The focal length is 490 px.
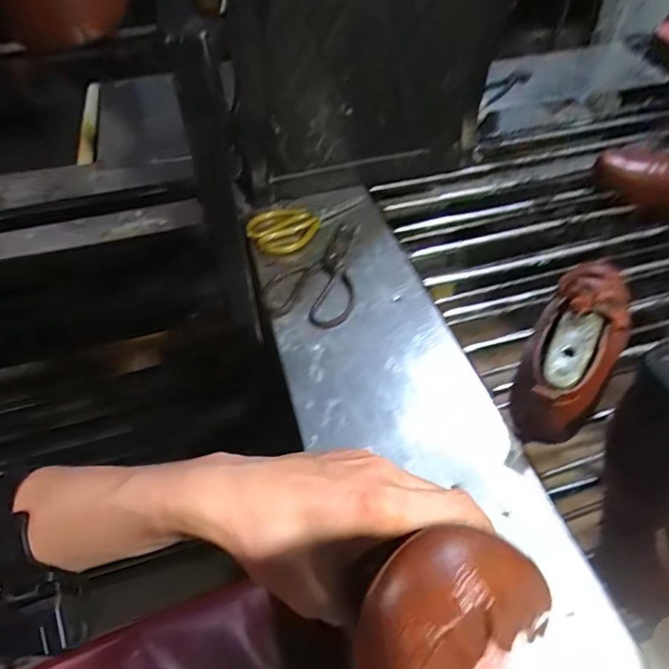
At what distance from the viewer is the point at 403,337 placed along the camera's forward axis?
0.600 meters

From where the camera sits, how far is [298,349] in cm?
59.6

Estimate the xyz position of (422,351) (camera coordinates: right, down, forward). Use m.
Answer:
(0.106, 0.021, 0.587)

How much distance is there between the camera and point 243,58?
68.8 cm

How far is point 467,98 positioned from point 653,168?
31.3cm

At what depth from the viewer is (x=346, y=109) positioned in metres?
0.707

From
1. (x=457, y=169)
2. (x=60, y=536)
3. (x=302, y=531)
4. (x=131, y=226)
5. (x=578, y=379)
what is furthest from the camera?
(x=457, y=169)

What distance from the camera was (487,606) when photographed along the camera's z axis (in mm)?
161

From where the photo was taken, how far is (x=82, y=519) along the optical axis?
282mm

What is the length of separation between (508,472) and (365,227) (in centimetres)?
42.6

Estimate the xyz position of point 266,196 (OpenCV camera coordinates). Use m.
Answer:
(-0.106, -0.215, 0.761)

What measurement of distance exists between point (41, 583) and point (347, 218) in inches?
23.78

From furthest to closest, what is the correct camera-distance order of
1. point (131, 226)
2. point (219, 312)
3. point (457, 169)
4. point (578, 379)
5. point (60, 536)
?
point (457, 169) > point (131, 226) > point (219, 312) > point (578, 379) > point (60, 536)

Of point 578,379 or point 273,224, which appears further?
point 273,224

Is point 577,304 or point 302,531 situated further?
point 577,304

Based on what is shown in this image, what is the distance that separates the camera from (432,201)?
2.832 ft

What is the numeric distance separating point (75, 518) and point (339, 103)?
615 mm

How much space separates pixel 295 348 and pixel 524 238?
44.6 cm

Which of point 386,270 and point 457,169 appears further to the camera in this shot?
point 457,169

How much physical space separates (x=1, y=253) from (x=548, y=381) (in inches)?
26.13

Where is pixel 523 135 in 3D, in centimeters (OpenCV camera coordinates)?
(40.5, -42.6, 104.6)

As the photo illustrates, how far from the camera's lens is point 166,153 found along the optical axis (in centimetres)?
77.5

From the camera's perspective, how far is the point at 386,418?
0.524 m
